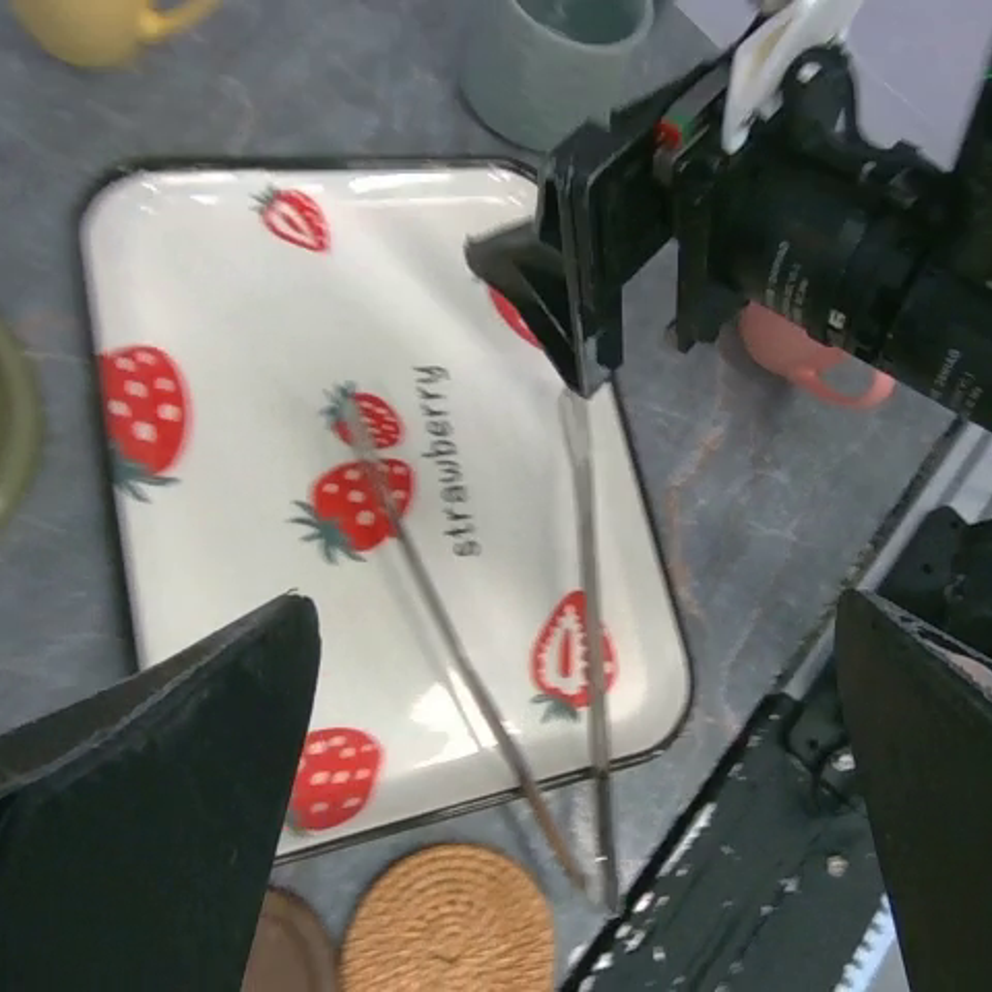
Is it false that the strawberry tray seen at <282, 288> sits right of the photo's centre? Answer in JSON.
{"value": "yes"}
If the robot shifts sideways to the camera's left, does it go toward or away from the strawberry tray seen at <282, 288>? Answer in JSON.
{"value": "toward"}
